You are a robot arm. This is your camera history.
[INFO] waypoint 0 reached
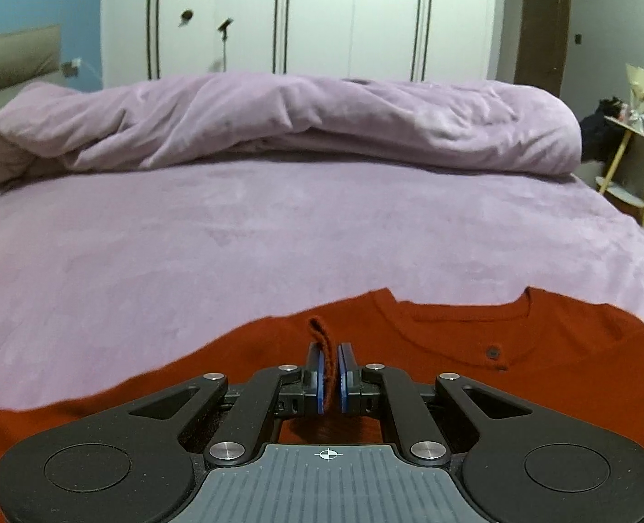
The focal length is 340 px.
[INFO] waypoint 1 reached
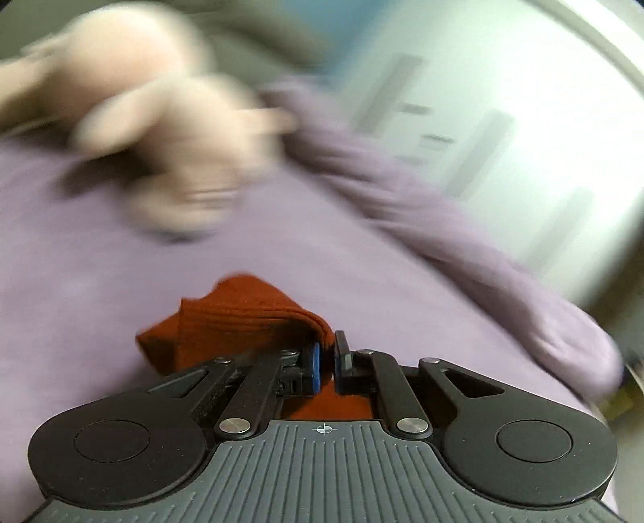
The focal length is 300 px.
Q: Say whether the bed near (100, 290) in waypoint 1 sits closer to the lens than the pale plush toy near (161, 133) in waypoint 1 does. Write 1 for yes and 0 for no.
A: 1
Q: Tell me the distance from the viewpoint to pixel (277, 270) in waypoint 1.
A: 41.9 cm
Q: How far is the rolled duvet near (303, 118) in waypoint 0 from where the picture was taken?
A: 61.9 cm
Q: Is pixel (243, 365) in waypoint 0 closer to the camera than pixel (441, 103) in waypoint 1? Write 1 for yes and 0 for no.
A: 1
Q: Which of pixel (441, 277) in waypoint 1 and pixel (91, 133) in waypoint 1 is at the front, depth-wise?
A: pixel (91, 133) in waypoint 1
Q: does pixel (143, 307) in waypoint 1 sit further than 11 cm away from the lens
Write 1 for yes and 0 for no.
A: 1
